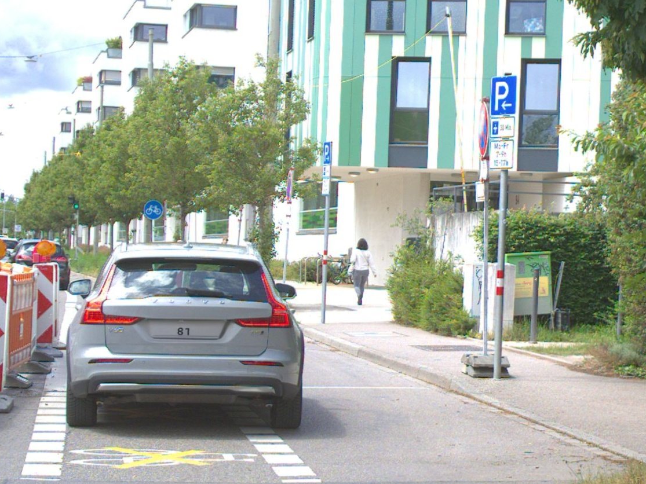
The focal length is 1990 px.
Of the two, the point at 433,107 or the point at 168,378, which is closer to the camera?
the point at 168,378

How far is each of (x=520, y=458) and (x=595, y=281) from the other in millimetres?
17826

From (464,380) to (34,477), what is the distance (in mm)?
9217

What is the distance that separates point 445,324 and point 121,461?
2031 cm

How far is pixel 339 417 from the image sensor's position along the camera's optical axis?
17.3 meters

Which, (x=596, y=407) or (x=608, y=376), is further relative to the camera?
(x=608, y=376)

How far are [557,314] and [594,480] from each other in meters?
18.4

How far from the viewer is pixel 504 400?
19.4m

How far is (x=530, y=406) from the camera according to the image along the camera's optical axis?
1871cm

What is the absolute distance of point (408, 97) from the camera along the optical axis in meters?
58.1

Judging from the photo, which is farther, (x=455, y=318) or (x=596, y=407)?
(x=455, y=318)

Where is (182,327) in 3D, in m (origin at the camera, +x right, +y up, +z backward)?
(-1.02, -0.62, -14.39)

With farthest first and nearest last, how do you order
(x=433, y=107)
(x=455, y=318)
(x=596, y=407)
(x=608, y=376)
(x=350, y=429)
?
(x=433, y=107), (x=455, y=318), (x=608, y=376), (x=596, y=407), (x=350, y=429)

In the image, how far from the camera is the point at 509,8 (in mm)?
57368

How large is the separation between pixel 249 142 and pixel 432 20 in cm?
1539

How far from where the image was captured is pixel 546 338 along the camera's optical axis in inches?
1179

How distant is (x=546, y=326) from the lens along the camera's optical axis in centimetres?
3002

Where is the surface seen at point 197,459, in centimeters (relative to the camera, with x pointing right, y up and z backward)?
(-87, -149, -1368)

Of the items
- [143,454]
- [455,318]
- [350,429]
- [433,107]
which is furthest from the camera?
[433,107]

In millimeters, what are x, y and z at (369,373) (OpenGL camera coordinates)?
(547, -1546, -23552)

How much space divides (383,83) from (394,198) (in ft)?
28.9

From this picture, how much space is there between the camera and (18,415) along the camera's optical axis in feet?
55.0

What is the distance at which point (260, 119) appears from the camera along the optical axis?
44.7m
